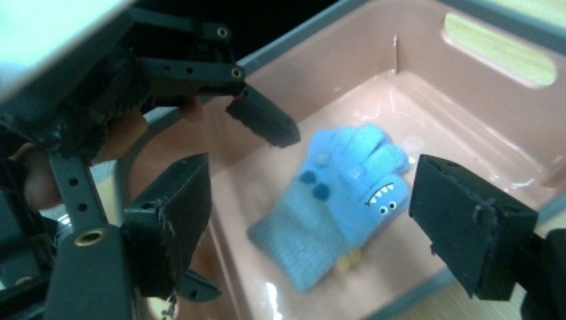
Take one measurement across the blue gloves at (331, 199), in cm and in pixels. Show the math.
Physical size ≈ 7.3 cm
Edges: (302, 168), (368, 240)
Apparent size = √((368 - 302)² + (240 - 168)²) = 98 px
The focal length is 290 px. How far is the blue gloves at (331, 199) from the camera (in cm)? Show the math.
Depth = focal length · physical size / apparent size = 290 · 7.3 / 98 = 21.6 cm
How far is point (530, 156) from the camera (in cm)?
19.7
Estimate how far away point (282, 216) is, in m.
0.209
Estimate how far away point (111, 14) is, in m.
0.120
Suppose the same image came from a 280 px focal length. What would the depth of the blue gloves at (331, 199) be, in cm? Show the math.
Depth = focal length · physical size / apparent size = 280 · 7.3 / 98 = 20.9 cm
